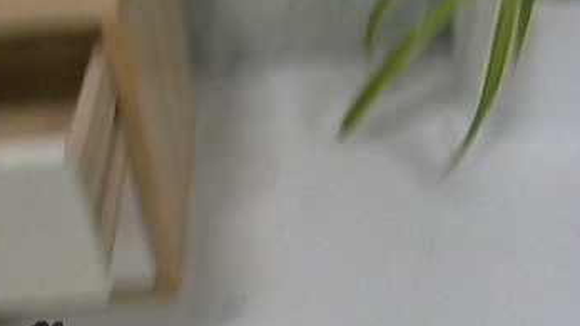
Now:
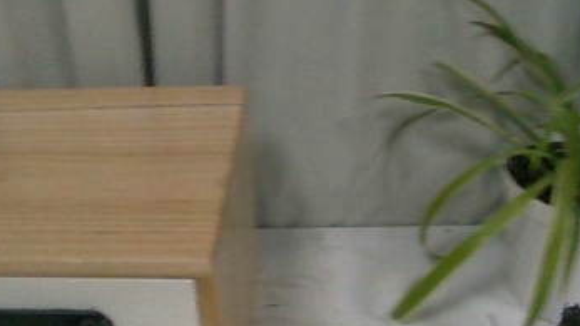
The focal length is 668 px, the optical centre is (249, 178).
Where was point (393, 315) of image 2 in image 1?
[340, 131]
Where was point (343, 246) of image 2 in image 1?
[285, 80]
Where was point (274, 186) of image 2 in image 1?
[207, 20]
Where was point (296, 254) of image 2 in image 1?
[236, 92]
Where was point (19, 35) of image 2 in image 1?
out of view
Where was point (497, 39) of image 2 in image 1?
out of view
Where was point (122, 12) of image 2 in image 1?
out of view
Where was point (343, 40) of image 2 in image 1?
out of view
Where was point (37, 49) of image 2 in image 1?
out of view
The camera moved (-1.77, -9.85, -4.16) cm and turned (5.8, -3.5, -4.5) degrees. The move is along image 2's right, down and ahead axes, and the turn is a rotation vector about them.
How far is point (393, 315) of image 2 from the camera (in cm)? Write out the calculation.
Same point in image 1: (340, 131)
Lens distortion: small
Corrected for the turn = (340, 131) rotated by (-5.8, 3.5, 4.5) degrees = (383, 207)
Disparity in y = 207 - 315 = -108 px
Pixels from centre = 207 - 178 = 29 px
Depth = (focal length * move down - pixels from centre * move ahead) / disparity = (668 * (-9.85) - 29 * (-4.16)) / (-108) = (-6579.8 - (-120.64)) / (-108) = -6459.16 / (-108) = 59.8 cm
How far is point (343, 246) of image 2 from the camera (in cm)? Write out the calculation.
Same point in image 1: (285, 80)
Lens distortion: small
Corrected for the turn = (285, 80) rotated by (-5.8, 3.5, 4.5) degrees = (330, 153)
Disparity in y = 153 - 246 = -93 px
Pixels from centre = 153 - 178 = -25 px
Depth = (focal length * move down - pixels from centre * move ahead) / disparity = (668 * (-9.85) - (-25) * (-4.16)) / (-93) = (-6579.8 - 104) / (-93) = -6683.8 / (-93) = 71.9 cm
